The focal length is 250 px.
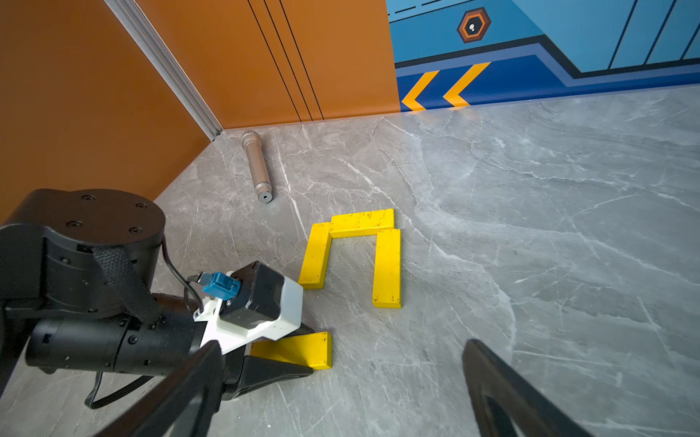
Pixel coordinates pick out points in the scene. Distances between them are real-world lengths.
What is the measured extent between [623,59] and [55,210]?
0.65 metres

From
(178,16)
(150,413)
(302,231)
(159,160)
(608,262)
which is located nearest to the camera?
(150,413)

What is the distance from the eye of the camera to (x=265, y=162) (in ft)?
1.80

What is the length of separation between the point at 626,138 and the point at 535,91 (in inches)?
6.45

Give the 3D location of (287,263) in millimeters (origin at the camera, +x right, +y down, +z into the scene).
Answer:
(-80, 67, 352)

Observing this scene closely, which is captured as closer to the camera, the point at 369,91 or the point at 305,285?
the point at 305,285

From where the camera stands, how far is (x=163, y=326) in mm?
187

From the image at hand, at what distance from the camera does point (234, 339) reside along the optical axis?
0.17 meters

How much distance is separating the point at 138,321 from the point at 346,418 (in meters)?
0.19

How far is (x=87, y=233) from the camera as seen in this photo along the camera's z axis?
0.14 meters

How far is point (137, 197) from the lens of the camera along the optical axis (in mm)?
179

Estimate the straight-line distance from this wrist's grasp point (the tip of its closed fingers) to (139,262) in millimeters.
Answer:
145

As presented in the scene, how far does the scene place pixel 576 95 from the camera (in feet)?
1.31

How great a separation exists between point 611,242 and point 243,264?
0.44 meters

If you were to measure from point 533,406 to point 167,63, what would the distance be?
35.79 inches

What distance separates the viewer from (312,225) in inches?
15.08

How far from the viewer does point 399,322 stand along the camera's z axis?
0.26 m

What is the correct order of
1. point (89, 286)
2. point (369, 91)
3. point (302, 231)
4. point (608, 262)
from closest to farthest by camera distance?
point (89, 286) < point (608, 262) < point (302, 231) < point (369, 91)

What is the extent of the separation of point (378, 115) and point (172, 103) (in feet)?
1.98

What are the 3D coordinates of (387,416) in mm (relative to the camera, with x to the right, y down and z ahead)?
(39, 164, 212)

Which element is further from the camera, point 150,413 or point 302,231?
point 302,231

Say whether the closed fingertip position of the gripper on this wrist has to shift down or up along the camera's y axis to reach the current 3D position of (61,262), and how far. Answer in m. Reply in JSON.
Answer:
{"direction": "up", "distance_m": 0.025}

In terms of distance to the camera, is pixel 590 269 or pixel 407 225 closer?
pixel 590 269

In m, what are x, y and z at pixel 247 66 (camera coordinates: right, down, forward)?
(-0.235, -0.338, 0.606)

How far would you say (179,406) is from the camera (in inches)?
2.83

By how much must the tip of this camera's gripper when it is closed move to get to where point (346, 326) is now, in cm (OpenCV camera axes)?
(0.4, 6.6, 17.4)

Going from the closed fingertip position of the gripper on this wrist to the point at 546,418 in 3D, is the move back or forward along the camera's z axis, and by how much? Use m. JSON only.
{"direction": "back", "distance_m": 0.036}
